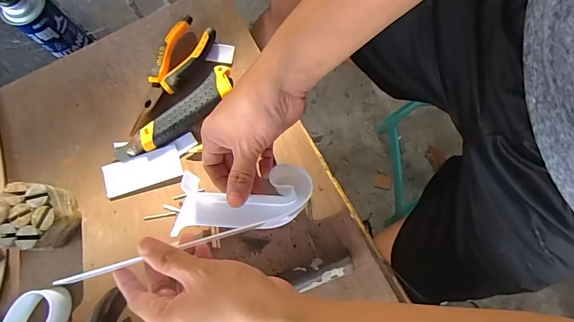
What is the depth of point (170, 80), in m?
0.459
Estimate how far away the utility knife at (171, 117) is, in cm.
46.2
